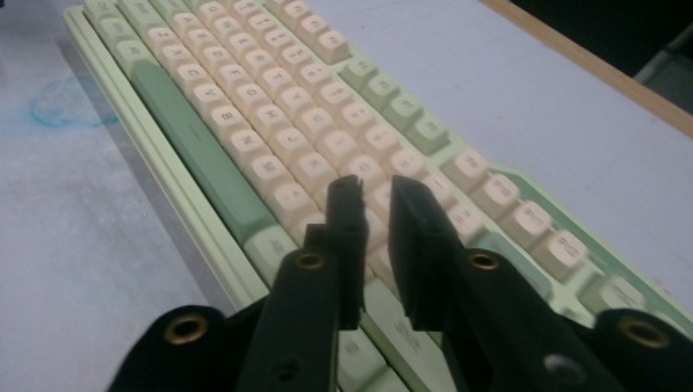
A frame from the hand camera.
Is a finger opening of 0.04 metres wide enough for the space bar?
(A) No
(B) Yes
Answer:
B
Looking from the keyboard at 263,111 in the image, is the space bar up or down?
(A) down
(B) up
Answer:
A
